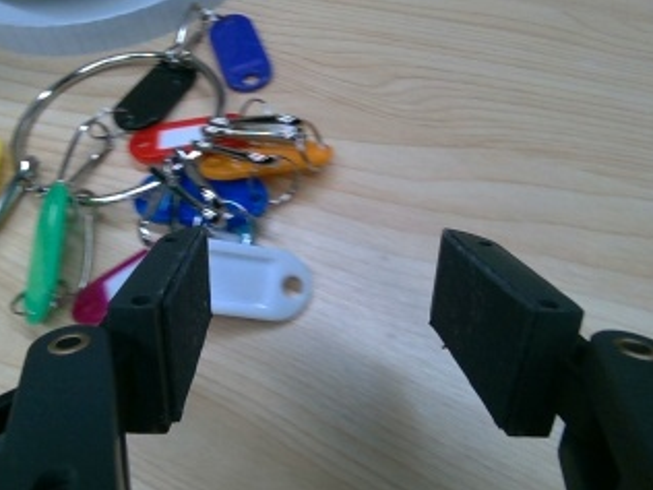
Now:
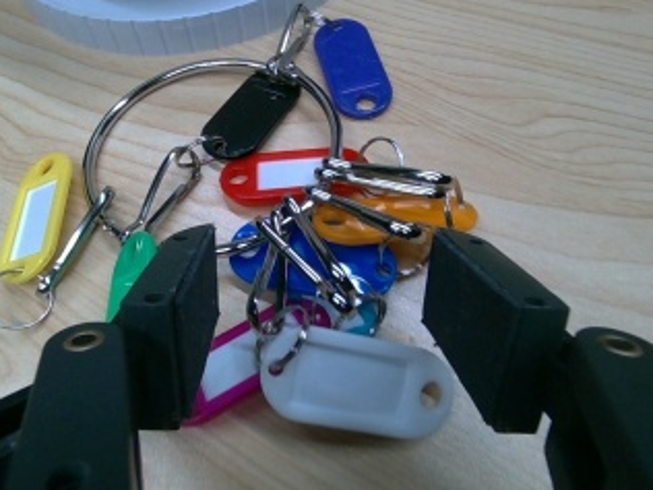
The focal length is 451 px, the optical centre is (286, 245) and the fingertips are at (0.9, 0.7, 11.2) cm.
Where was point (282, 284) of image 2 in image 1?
[173, 216]
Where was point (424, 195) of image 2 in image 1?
[285, 137]
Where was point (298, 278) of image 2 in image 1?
[187, 210]
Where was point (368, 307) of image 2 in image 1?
[245, 227]
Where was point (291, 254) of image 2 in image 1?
[179, 192]
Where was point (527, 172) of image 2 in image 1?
[380, 121]
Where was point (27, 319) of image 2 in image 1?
out of view
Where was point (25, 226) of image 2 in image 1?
out of view
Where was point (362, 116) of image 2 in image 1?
[247, 89]
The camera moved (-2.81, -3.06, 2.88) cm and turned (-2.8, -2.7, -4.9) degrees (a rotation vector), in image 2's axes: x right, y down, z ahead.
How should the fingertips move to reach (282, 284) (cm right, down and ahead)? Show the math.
Match in image 1: (173, 216)
Lens distortion: small
Without the rotation = (173, 216) rotated by (2.8, 2.7, 4.9) degrees = (199, 186)
Shift in y = 186 − 284 = -98 px
Pixels from centre = 186 − 245 = -59 px
Depth = (focal length × move down − pixels from centre × move ahead) ÷ shift = (451 × (-3.06) − (-59) × 2.88) ÷ (-98) = (-1380.06 − (-169.92)) ÷ (-98) = -1210.14 ÷ (-98) = 12.3 cm
Right of the camera = (x − centre x) × depth ÷ focal length = (282 − 286) × 12.3 ÷ 451 = -0.1 cm
Down from the camera = (y − centre y) × depth ÷ focal length = (284 − 245) × 12.3 ÷ 451 = 1.1 cm
Offset = (right, down, depth) − fingertips = (-0.1, 1.1, 12.3) − (0.9, 0.7, 11.2) = (-1.0, 0.4, 1.1) cm
Between the fingers? maybe
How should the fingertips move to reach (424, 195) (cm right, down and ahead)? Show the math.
Match in image 1: (285, 137)
Lens distortion: small
Without the rotation = (285, 137) rotated by (2.8, 2.7, 4.9) degrees = (317, 114)
Shift in x = 317 − 424 = -107 px
Pixels from centre = 317 − 286 = 31 px
Depth = (focal length × move right − pixels from centre × move ahead) ÷ shift = (451 × (-2.81) − 31 × 2.88) ÷ (-107) = (-1267.31 − 89.28) ÷ (-107) = -1356.59 ÷ (-107) = 12.7 cm
Right of the camera = (x − centre x) × depth ÷ focal length = (424 − 286) × 12.7 ÷ 451 = 3.9 cm
Down from the camera = (y − centre y) × depth ÷ focal length = (195 − 245) × 12.7 ÷ 451 = -1.4 cm
Offset = (right, down, depth) − fingertips = (3.9, -1.4, 12.7) − (0.9, 0.7, 11.2) = (3.0, -2.1, 1.5) cm
Between the fingers? no
